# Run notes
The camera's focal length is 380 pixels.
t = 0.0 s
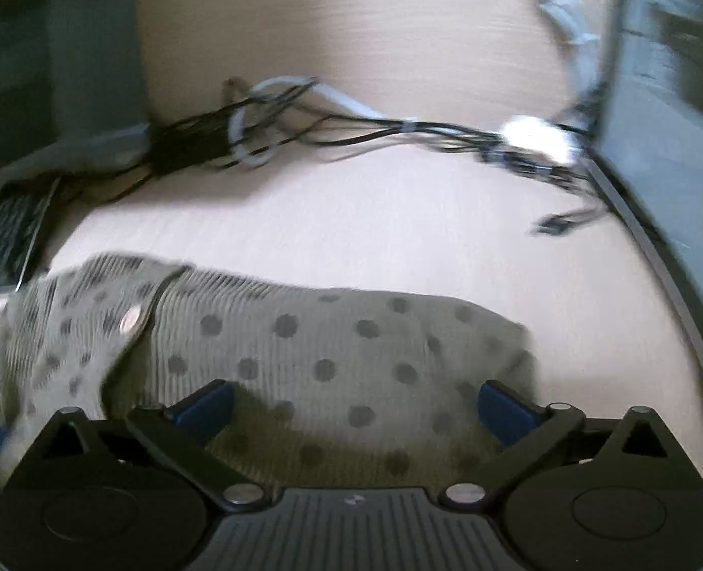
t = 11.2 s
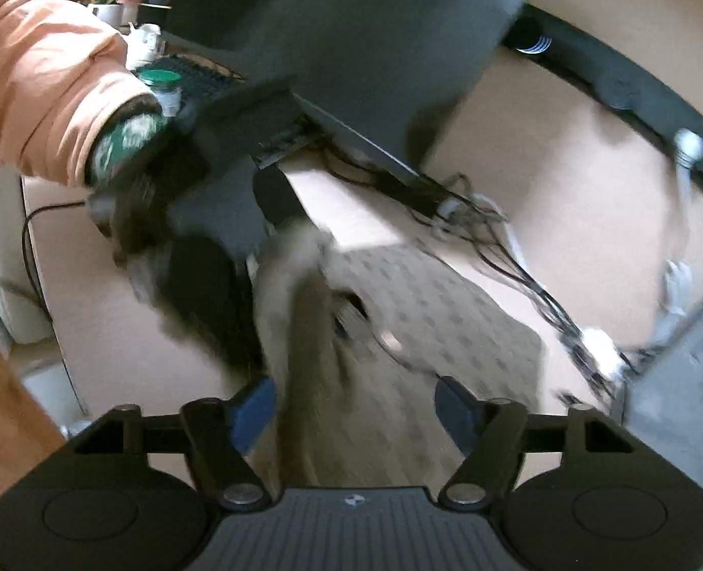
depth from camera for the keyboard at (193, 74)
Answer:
529 mm
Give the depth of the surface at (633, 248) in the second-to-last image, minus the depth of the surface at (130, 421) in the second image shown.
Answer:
163 mm
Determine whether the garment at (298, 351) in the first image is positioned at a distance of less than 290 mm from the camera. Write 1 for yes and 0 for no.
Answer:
1
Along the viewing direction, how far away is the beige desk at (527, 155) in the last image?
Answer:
465 mm
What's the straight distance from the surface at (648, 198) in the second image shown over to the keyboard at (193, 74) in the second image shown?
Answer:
714 mm
